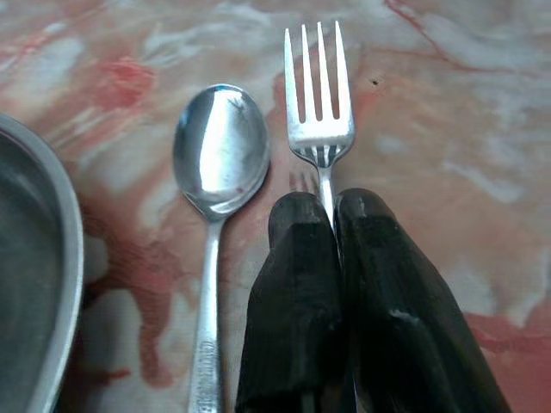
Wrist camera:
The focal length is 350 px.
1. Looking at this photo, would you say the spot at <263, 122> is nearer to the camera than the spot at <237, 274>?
No.
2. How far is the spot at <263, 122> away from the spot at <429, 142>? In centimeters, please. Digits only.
7.6
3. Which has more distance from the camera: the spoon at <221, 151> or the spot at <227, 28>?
spot at <227, 28>
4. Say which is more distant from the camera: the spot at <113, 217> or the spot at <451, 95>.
spot at <451, 95>
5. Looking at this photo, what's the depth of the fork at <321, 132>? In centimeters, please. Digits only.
13.1
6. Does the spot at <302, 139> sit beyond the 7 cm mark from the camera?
Yes.
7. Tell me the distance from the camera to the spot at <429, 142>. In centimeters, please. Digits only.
15.7
